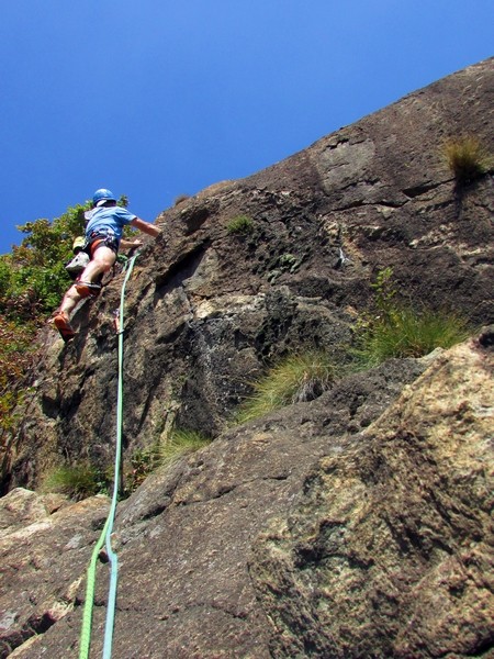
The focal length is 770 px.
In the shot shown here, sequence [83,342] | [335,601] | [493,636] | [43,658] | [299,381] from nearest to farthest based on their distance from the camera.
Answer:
[493,636] → [335,601] → [43,658] → [299,381] → [83,342]

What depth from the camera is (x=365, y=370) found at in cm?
543

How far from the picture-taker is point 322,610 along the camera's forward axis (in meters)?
3.09

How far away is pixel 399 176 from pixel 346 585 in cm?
456

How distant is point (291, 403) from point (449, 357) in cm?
241

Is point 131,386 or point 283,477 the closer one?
point 283,477

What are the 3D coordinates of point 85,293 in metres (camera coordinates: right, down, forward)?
(-1.78, -0.39, 8.41)

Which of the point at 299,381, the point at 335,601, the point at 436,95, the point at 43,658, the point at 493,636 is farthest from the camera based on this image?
the point at 436,95

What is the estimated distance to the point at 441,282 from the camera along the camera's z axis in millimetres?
6039

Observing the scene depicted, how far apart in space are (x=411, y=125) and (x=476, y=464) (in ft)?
16.0

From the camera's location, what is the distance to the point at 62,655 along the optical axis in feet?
13.4

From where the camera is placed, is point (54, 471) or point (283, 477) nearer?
point (283, 477)

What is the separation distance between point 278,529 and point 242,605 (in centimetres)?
37

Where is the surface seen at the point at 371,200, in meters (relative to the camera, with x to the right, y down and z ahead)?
(1.12, -1.16, 6.88)

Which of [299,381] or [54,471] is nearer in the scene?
[299,381]

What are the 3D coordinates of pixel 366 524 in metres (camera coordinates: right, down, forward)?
(0.49, 0.81, 3.18)

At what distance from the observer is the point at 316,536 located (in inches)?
130

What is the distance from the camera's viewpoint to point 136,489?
6.18 meters

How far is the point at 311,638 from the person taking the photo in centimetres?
307

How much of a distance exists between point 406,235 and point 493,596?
4.24 metres

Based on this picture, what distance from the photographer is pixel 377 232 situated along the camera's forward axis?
6637 millimetres

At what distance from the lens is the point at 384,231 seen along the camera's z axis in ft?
21.7

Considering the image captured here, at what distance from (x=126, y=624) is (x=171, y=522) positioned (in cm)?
86
